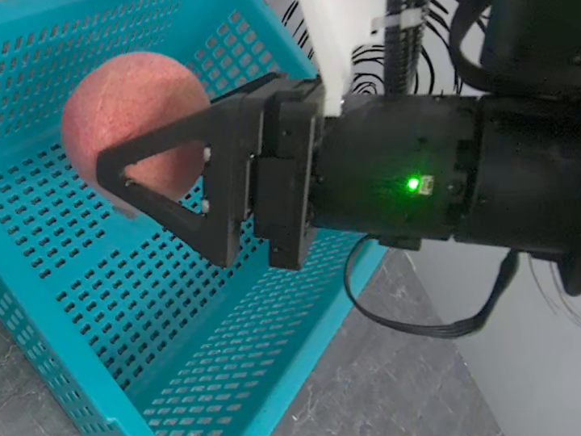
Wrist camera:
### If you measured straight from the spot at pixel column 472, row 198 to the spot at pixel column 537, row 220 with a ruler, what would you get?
0.9 in.

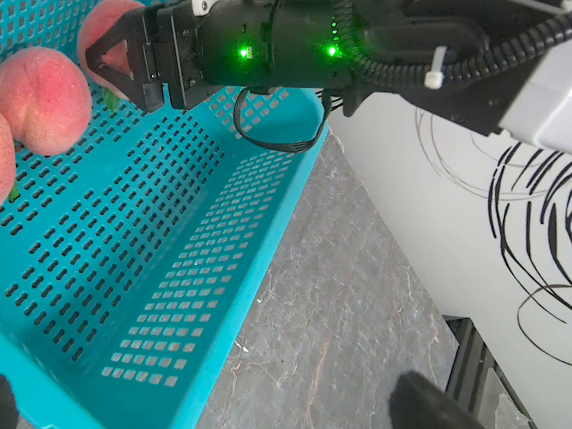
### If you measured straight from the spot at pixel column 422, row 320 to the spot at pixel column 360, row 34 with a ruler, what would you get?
19.0 in.

